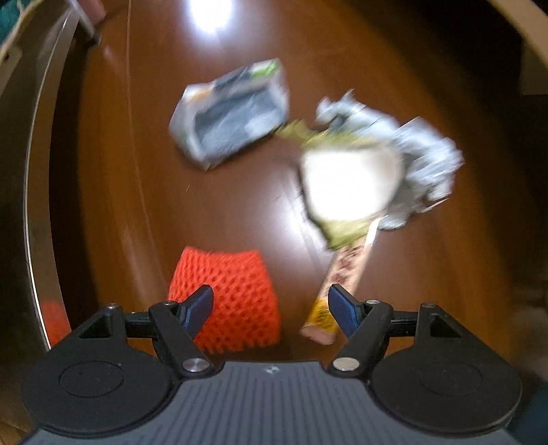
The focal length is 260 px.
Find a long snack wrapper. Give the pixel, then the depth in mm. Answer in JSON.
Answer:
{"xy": [349, 262], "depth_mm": 220}

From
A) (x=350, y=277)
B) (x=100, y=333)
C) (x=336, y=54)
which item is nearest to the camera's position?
(x=100, y=333)

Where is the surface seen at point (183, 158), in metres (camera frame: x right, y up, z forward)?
(-0.101, 0.079, 0.274)

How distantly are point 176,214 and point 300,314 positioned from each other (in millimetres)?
165

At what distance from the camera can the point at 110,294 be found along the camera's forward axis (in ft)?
0.804

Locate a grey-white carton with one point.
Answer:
[233, 113]

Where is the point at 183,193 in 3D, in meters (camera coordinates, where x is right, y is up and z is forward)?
(-0.096, 0.037, 0.266)

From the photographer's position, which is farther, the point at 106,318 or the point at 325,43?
the point at 325,43

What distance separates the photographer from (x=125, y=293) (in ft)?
0.810

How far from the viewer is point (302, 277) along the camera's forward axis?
0.791ft

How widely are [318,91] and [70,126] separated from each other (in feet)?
1.208

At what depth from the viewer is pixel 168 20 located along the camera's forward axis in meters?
0.327

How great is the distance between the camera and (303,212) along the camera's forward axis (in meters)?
0.253

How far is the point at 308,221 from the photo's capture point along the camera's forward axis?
251 mm

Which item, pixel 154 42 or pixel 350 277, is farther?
pixel 154 42

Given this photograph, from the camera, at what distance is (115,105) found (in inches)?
11.49

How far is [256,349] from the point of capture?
0.739 ft

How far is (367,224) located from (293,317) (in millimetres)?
113

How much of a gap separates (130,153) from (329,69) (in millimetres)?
284

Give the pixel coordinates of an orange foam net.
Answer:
(227, 301)
